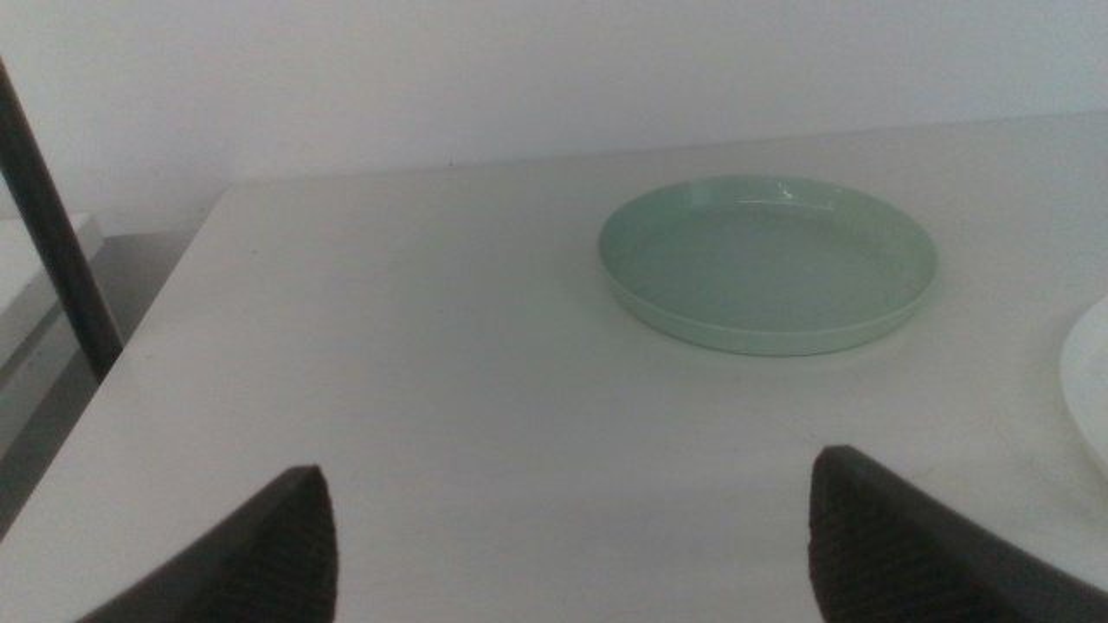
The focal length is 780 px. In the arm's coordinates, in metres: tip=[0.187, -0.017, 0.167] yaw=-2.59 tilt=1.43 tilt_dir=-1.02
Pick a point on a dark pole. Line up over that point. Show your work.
Dark pole: at (51, 225)
Spot straight below the gripper: below the picture
Offset right in the picture ≈ -0.256 m
Offset up in the picture ≈ 0.280 m
Picture right, in the arm's axes = (cos(yaw), sin(yaw)) = (cos(-2.59), sin(-2.59)) = (-0.852, -0.524)
Picture up, in the arm's axes = (-sin(yaw), cos(yaw)) = (0.524, -0.852)
Move = offset right × picture right + offset up × picture up = -0.256 × (-0.852, -0.524) + 0.280 × (0.524, -0.852) = (0.365, -0.104) m
Goal = tip + move = (0.187, -0.017) + (0.365, -0.104) = (0.552, -0.121) m
Length of the move = √(0.365² + (-0.104)²) = 0.380 m
Lined up to begin with (within 0.02 m)? 0.380 ≥ 0.02, so no
